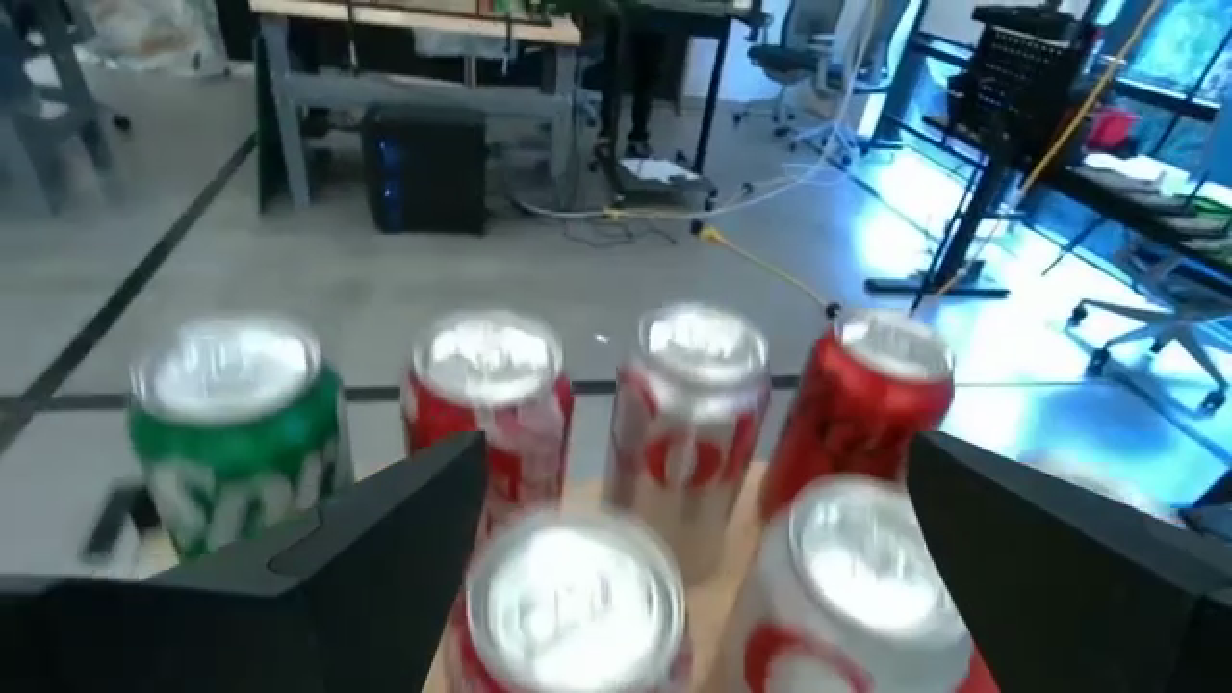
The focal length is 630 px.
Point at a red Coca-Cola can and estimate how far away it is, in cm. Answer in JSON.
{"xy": [489, 385], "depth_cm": 22.4}
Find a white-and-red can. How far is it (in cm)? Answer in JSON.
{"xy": [844, 626], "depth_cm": 16.4}
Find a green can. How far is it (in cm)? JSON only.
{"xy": [237, 414], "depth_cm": 19.9}
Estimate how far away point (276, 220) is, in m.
2.595
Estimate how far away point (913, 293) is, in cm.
281.8
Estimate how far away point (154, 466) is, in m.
0.193
